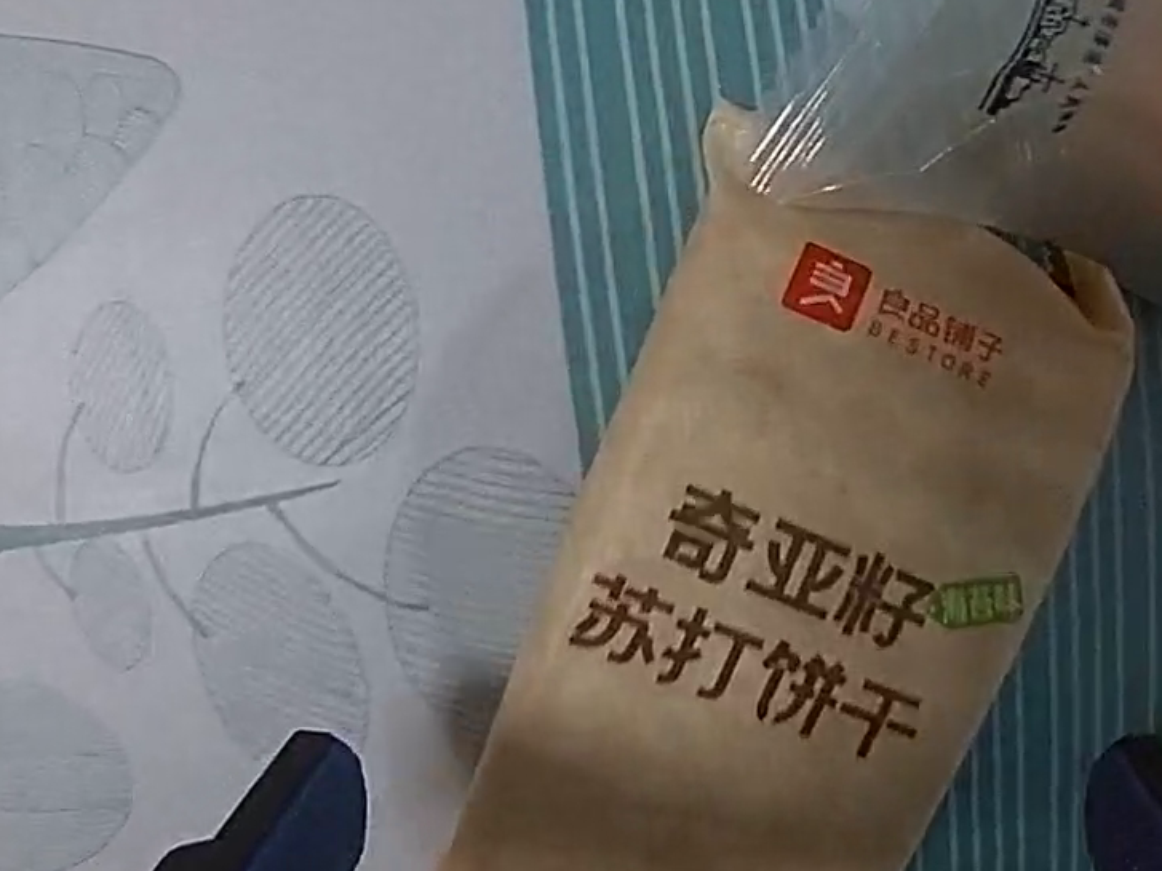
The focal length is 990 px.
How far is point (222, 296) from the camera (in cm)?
12.3
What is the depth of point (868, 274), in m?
0.114
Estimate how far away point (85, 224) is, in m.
0.120
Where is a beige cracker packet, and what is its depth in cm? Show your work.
Pixel: (785, 611)
Opposite edges: (558, 539), (989, 706)
Span in pixels = √((989 − 558)² + (706 − 539)²) = 462 px
Physical span ≈ 5.9 cm
Depth = focal length × physical span / span in pixels = 990 × 5.9 / 462 = 12.6 cm
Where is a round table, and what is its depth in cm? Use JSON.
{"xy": [80, 195], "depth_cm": 12.0}
